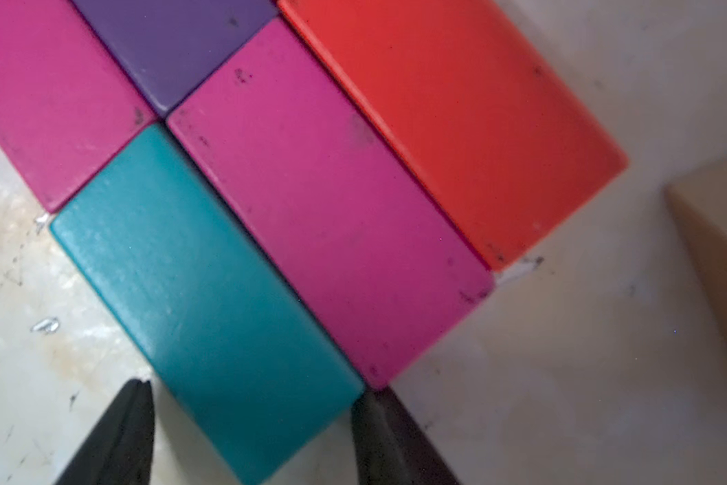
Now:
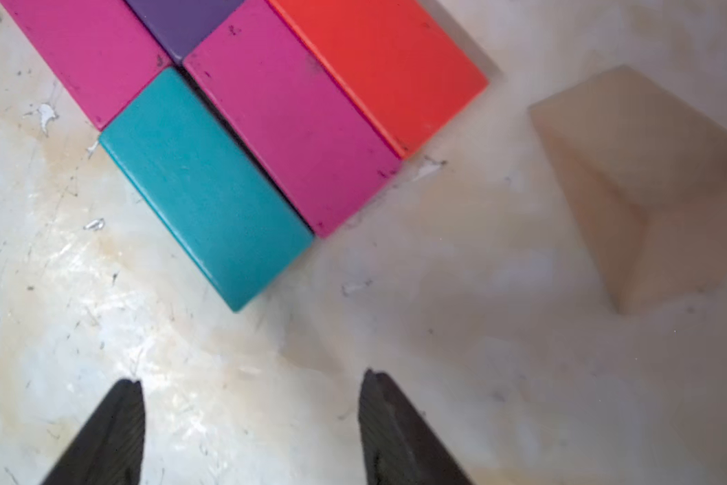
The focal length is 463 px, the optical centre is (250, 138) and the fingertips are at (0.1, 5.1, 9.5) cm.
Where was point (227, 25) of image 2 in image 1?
[232, 67]
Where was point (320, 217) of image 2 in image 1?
[374, 358]
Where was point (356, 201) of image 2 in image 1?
[427, 337]
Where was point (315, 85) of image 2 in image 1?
[364, 161]
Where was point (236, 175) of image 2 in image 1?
[247, 289]
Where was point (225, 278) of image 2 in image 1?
[232, 438]
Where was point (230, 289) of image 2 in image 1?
[240, 457]
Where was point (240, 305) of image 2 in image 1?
[255, 481]
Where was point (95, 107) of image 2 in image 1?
[42, 179]
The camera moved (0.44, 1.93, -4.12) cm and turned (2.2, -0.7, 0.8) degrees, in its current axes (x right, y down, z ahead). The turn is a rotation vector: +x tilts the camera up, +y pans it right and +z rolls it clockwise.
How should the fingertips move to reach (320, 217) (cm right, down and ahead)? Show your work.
Same point in image 1: (374, 358)
Lens distortion: small
Corrected for the turn = (374, 358) rotated by (-2.2, 0.7, -0.8) degrees = (386, 379)
Shift in y = 379 - 217 = 162 px
Pixels from centre = 379 - 138 = 241 px
Depth = (focal length * move down - pixels from centre * move ahead) / shift = (463 * 1.93 - 241 * (-4.12)) / 162 = (893.59 - (-992.92)) / 162 = 1886.51 / 162 = 11.6 cm
Right of the camera ≈ 1.8 cm
Down from the camera ≈ 1.8 cm
From the fingertips = (right, down, depth) - fingertips = (1.8, 1.8, 11.6) - (0.1, 5.1, 9.5) = (1.7, -3.3, 2.1) cm
Would the fingertips close on that exact spot? no
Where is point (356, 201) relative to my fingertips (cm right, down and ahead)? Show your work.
Same point in image 1: (427, 337)
Lens distortion: small
Corrected for the turn = (427, 337) rotated by (-2.2, 0.7, -0.8) degrees = (440, 357)
Shift in y = 357 - 201 = 156 px
Pixels from centre = 357 - 138 = 219 px
Depth = (focal length * move down - pixels from centre * move ahead) / shift = (463 * 1.93 - 219 * (-4.12)) / 156 = (893.59 - (-902.28)) / 156 = 1795.87 / 156 = 11.5 cm
Right of the camera = (x - centre x) * depth / focal length = (356 - 250) * 11.5 / 463 = 2.6 cm
Down from the camera = (y - centre y) * depth / focal length = (201 - 138) * 11.5 / 463 = 1.6 cm
From the fingertips = (right, down, depth) - fingertips = (2.6, 1.6, 11.5) - (0.1, 5.1, 9.5) = (2.5, -3.5, 2.0) cm
Would the fingertips close on that exact spot? no
